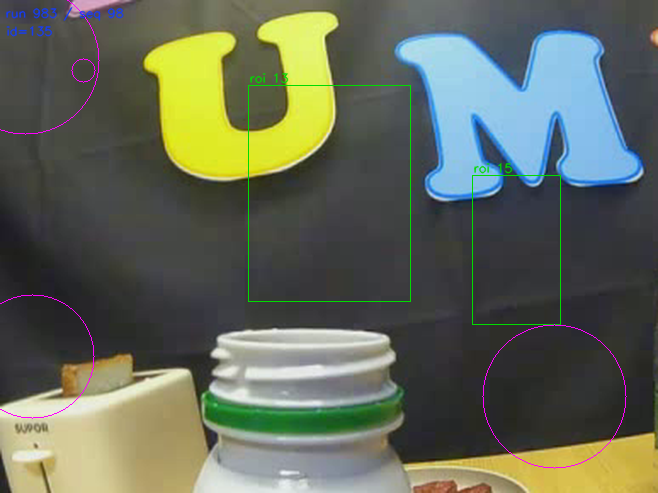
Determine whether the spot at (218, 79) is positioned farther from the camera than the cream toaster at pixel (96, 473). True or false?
True
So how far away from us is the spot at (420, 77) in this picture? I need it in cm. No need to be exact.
81 cm
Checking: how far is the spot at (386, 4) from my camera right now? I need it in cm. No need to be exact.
84 cm
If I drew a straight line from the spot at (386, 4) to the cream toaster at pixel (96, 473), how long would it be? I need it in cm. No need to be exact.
86 cm
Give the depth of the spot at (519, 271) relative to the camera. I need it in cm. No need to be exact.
74 cm
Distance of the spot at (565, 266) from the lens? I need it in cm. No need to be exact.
74 cm
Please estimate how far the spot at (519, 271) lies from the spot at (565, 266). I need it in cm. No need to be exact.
7 cm
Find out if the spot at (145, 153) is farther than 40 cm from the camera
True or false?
True
